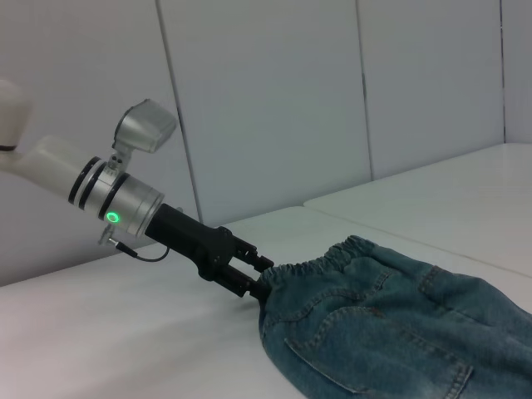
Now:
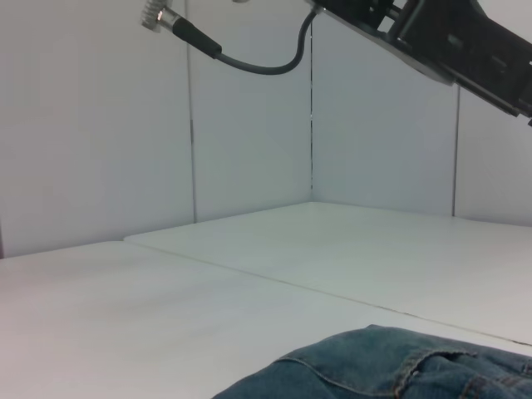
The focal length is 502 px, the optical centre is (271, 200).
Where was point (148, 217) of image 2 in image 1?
[325, 179]
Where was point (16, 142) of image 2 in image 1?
[204, 124]
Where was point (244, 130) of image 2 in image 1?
[421, 75]
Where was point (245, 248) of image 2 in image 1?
[425, 213]
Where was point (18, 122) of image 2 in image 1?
[204, 106]
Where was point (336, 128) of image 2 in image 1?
out of view
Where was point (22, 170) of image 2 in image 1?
[211, 149]
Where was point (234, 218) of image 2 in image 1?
[413, 172]
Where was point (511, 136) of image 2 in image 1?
out of view
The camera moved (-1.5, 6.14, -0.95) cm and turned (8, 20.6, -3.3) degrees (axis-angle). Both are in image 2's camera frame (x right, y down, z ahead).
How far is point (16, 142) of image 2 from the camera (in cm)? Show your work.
Match in image 1: (204, 124)
Lens distortion: small
Corrected for the turn = (204, 124) rotated by (-8, -20.6, 3.3) degrees = (7, 181)
Disparity in y = 181 - 142 = 39 px
Pixels from centre = 181 - 200 = -19 px
Depth = (focal length · move down - pixels from centre · move ahead) / disparity = (502 · 6.14 - (-19) · (-0.95)) / 39 = (3082.28 - 18.05) / 39 = 3064.23 / 39 = 78.6 cm
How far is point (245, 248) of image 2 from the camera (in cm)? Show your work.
Match in image 1: (425, 213)
Lens distortion: small
Corrected for the turn = (425, 213) rotated by (-8, -20.6, 3.3) degrees = (238, 286)
Disparity in y = 286 - 248 = 38 px
Pixels from centre = 286 - 200 = 86 px
Depth = (focal length · move down - pixels from centre · move ahead) / disparity = (502 · 6.14 - 86 · (-0.95)) / 38 = (3082.28 - (-81.7)) / 38 = 3163.98 / 38 = 83.3 cm
